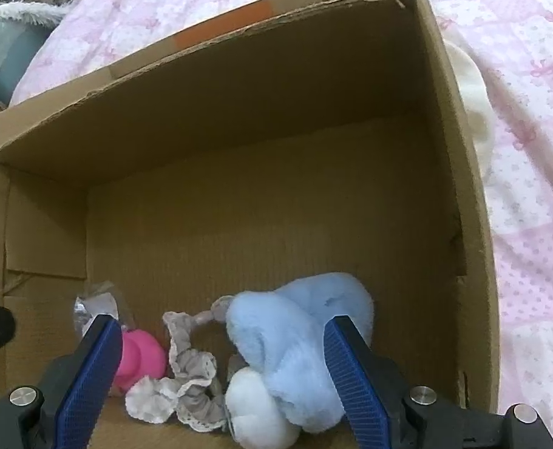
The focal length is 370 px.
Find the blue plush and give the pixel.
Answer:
(289,347)

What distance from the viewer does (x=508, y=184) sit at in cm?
22.0

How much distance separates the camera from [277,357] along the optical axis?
0.523 ft

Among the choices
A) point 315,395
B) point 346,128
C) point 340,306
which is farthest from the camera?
point 346,128

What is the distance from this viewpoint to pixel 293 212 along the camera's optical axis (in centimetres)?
22.5

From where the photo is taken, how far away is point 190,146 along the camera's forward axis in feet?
0.784

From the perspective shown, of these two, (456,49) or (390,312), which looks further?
(456,49)

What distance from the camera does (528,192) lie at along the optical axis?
21.3cm

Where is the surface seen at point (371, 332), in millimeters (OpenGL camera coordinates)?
(49, -55, -182)

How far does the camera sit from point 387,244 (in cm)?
20.0

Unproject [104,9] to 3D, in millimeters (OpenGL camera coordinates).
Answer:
(-306, 406, -558)

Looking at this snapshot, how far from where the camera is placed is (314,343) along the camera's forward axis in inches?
6.38

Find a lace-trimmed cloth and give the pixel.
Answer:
(183, 380)

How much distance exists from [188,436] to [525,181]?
265 mm

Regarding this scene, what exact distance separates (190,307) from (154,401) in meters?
0.068

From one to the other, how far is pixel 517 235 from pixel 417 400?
183 millimetres

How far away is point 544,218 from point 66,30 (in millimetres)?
697

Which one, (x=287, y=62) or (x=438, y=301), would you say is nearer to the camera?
(x=287, y=62)

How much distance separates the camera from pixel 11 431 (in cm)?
5.4
